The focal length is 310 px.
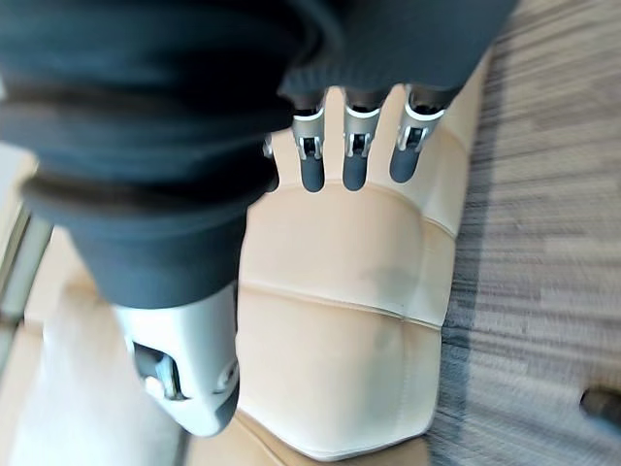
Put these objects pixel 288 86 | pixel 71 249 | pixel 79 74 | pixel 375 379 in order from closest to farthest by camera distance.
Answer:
pixel 79 74
pixel 288 86
pixel 375 379
pixel 71 249

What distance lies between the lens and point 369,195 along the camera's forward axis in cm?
42.2

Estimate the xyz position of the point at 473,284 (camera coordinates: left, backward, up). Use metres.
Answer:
(-0.360, -0.625, -0.077)

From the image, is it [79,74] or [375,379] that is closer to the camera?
[79,74]

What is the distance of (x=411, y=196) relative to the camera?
18.69 inches

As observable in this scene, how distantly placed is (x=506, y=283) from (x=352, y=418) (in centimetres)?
41.5

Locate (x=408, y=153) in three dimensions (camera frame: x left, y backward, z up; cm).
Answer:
(-5.8, -15.8, 4.8)

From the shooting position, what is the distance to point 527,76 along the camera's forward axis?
68.0cm

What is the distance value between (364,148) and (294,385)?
1.041 ft

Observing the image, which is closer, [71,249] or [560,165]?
[560,165]

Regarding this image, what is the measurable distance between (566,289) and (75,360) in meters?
0.87

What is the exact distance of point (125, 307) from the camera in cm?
5.4

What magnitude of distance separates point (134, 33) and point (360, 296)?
39.0 cm

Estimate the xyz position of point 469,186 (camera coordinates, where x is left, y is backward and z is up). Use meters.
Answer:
(-0.390, -0.696, 0.136)

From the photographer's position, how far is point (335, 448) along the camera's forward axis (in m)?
0.37

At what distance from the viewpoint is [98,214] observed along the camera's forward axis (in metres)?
0.04

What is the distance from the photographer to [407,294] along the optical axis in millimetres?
467

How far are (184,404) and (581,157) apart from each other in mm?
778

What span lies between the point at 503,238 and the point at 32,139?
73.2cm

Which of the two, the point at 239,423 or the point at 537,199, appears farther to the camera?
the point at 537,199

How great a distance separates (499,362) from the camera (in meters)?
0.56

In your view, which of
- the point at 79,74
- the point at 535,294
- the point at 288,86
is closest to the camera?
the point at 79,74

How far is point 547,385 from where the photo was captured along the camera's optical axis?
0.51 meters
